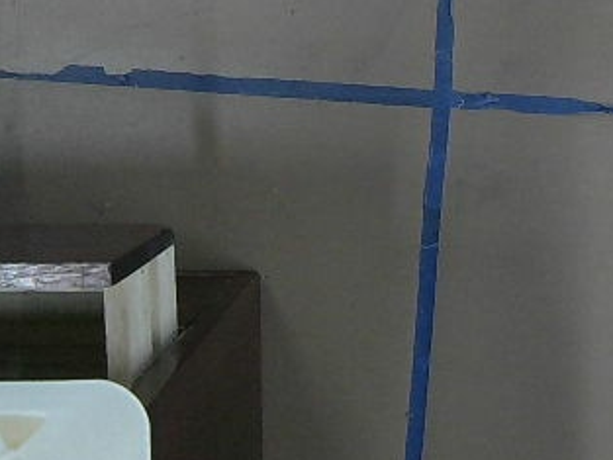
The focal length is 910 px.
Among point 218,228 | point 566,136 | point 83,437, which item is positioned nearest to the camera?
point 83,437

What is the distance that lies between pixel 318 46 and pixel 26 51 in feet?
0.533

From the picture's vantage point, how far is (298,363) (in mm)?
535

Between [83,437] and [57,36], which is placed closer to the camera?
[83,437]

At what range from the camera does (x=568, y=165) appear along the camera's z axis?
0.494 metres

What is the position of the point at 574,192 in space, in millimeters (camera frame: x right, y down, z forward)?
(150, -20, 496)

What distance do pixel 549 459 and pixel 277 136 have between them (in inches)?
9.61

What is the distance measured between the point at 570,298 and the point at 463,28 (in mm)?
164

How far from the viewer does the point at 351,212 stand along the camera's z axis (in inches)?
20.26

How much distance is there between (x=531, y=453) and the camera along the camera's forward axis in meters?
0.528

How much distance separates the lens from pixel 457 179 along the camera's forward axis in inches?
19.81

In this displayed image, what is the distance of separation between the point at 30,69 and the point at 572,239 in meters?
0.318

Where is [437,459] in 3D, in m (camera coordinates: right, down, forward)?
(0.077, 0.133, 0.536)

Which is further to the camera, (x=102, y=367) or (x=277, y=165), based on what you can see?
(x=277, y=165)

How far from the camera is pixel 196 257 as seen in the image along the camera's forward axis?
531 mm

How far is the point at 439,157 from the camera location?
19.77 inches

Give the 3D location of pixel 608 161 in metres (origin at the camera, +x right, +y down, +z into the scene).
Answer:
(0.167, -0.038, 0.490)

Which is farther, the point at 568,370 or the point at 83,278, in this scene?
the point at 568,370

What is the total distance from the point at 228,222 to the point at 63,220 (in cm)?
9.4

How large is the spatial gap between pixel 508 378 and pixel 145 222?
0.225m

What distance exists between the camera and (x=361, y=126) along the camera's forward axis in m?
0.504

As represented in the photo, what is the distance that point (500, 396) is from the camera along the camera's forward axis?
0.524 metres

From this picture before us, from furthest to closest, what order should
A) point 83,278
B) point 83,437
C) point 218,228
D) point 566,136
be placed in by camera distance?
point 218,228 > point 566,136 > point 83,278 > point 83,437
